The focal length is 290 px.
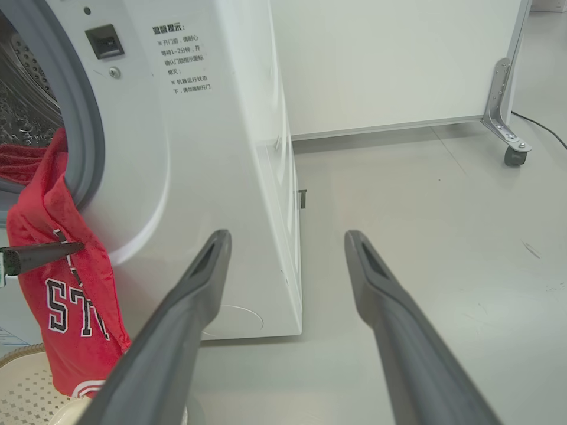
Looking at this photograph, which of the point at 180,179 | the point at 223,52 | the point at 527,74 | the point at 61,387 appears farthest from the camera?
the point at 527,74

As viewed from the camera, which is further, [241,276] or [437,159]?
[437,159]

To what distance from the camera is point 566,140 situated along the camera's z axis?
0.759m

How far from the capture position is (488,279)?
472mm

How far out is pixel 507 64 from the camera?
27.85 inches

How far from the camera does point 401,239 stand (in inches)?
22.48

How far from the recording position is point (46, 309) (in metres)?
0.292

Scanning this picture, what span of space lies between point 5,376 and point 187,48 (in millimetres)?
452

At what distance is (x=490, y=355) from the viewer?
376 millimetres

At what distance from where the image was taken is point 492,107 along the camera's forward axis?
0.766 m

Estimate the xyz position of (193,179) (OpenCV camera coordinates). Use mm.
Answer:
(-79, -28, 250)

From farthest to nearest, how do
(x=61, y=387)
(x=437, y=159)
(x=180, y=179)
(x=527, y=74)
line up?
(x=527, y=74), (x=437, y=159), (x=61, y=387), (x=180, y=179)

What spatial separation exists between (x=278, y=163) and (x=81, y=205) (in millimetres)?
223

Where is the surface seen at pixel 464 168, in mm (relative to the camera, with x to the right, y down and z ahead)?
(443, -108, 725)

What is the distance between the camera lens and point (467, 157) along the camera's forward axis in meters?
0.760

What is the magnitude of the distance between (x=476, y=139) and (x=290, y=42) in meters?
0.572

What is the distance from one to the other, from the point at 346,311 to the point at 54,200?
1.361 feet

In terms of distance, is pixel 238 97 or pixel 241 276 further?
pixel 241 276

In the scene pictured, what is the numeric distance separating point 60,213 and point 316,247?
1.423ft

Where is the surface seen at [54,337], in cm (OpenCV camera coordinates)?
(-25.5, 13.8, 29.5)

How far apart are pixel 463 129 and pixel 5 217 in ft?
3.438

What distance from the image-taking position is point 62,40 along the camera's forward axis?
198 mm
